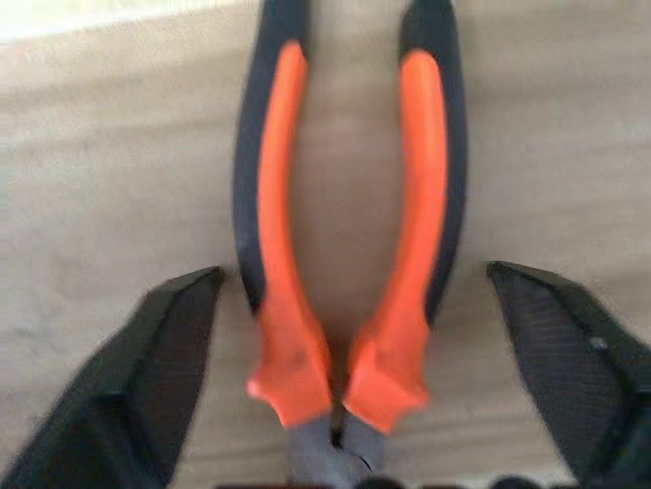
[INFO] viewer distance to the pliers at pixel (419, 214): 9.1cm
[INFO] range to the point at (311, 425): 9.6cm
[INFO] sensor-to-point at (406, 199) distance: 9.6cm
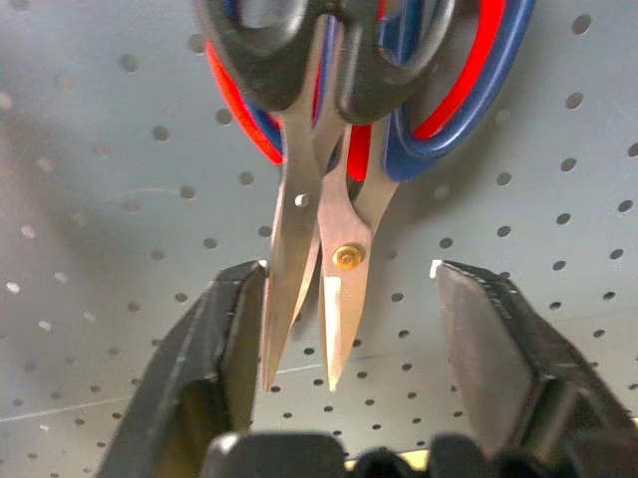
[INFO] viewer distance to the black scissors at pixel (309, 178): 10.3cm
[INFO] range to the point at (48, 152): 13.7cm
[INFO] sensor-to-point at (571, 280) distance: 18.0cm
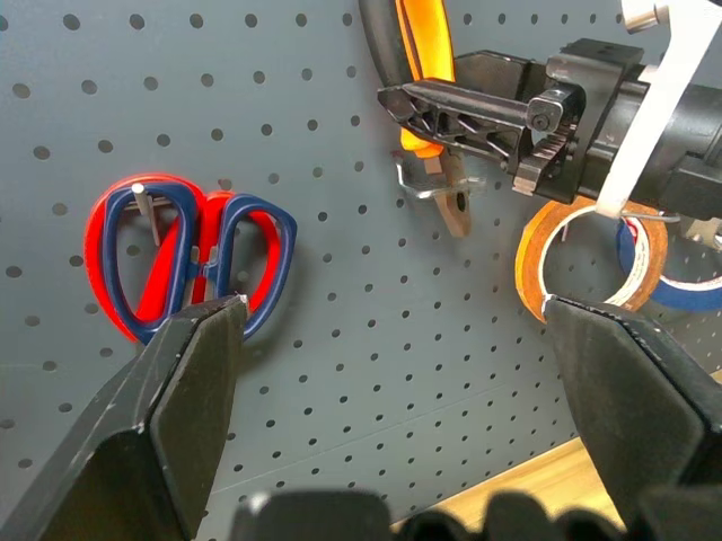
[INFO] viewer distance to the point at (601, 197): 17.3cm
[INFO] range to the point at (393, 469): 36.3cm
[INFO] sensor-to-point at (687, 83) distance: 14.9cm
